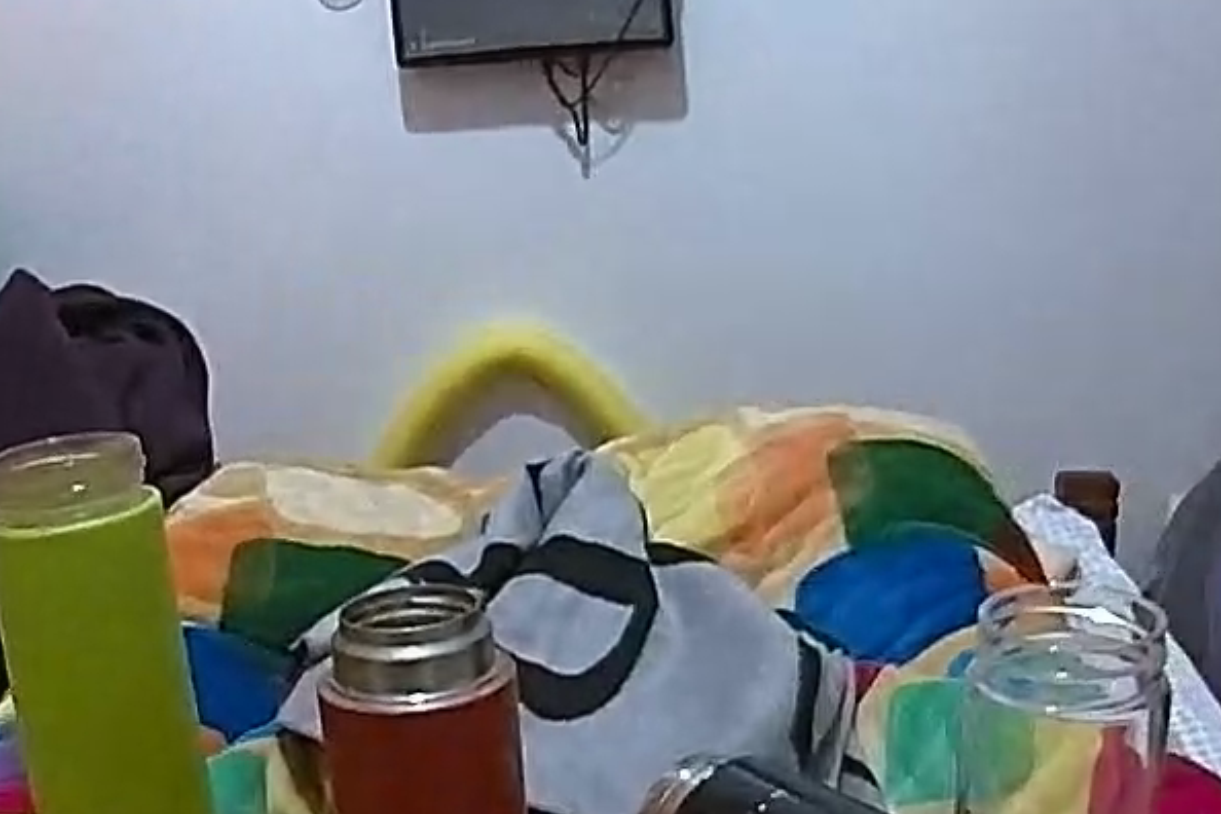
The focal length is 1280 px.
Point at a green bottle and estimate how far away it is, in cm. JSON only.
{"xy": [72, 531], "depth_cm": 38.6}
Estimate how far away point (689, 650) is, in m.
0.722
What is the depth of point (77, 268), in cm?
202.1
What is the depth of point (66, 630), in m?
0.395
